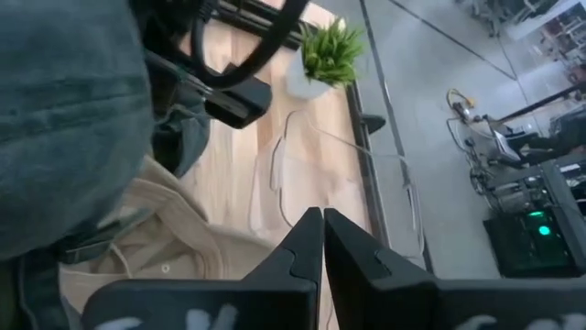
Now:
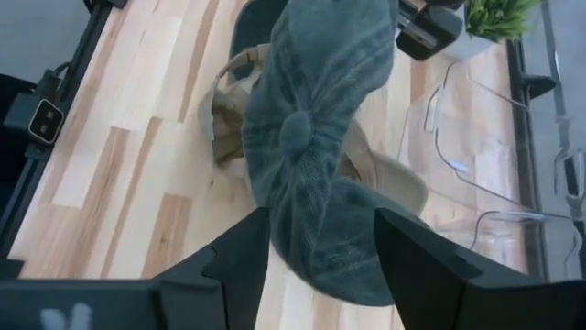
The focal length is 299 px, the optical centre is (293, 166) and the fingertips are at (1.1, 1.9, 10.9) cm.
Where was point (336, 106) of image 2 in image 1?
out of view
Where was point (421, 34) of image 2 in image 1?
[229, 102]
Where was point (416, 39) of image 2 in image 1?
[225, 108]
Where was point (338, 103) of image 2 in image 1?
out of view
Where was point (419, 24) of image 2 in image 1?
[225, 93]
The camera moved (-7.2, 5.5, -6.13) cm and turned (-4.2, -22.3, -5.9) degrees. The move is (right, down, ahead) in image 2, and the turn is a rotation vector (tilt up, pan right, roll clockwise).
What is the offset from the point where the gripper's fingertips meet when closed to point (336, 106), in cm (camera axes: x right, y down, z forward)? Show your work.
Same point in image 1: out of view, so can't triangulate
Estimated depth: about 11.3 cm
Right of the camera = (x - centre x) * depth / focal length = (336 - 293) * 11.3 / 299 = 1.6 cm
Down from the camera = (y - centre y) * depth / focal length = (106 - 166) * 11.3 / 299 = -2.3 cm
From the fingertips = (right, down, depth) - fingertips = (1.6, -2.3, 11.3) - (1.1, 1.9, 10.9) = (0.5, -4.2, 0.4) cm
Would the fingertips close on that exact spot? no
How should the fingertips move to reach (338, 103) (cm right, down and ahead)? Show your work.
Same point in image 1: out of view, so can't triangulate
Estimated depth: about 11.3 cm
Right of the camera = (x - centre x) * depth / focal length = (338 - 293) * 11.3 / 299 = 1.7 cm
Down from the camera = (y - centre y) * depth / focal length = (103 - 166) * 11.3 / 299 = -2.4 cm
From the fingertips = (right, down, depth) - fingertips = (1.7, -2.4, 11.3) - (1.1, 1.9, 10.9) = (0.6, -4.3, 0.4) cm
Would the fingertips close on that exact spot? no
